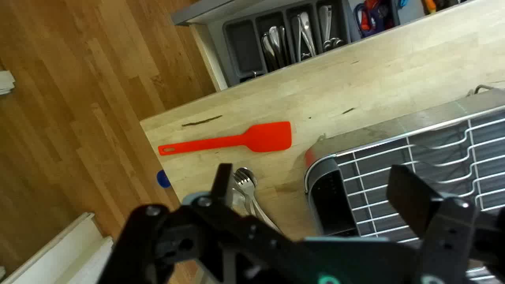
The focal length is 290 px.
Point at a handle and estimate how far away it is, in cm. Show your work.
Pixel: (230, 141)
Endpoints: (158, 150), (243, 139)
Size in pixels = sqrt((243 - 158)^2 + (150 - 139)^2) = 86 px
True size ≈ 17.0 cm
Depth = focal length * true size / size in pixels = 290 * 17.0 / 86 = 57.3 cm
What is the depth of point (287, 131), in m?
0.524
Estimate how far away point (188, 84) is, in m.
1.437
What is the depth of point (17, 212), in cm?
189.0
